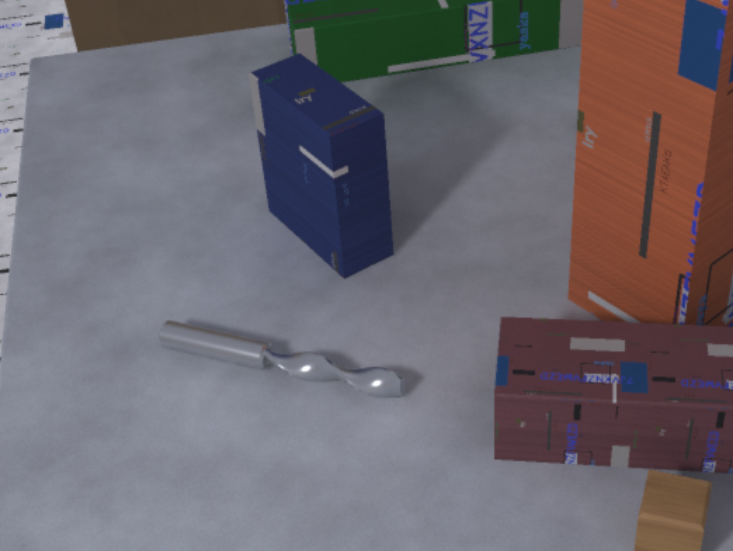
Under 0.97 m from the camera, pixel <580, 291>? (yes/no)
=> Yes
Under 0.83 m from the camera, the cube seen at <673, 517>? (yes/no)
=> Yes
Under 0.2 m from the camera, the box seen at <323, 163>? (yes/no)
=> No
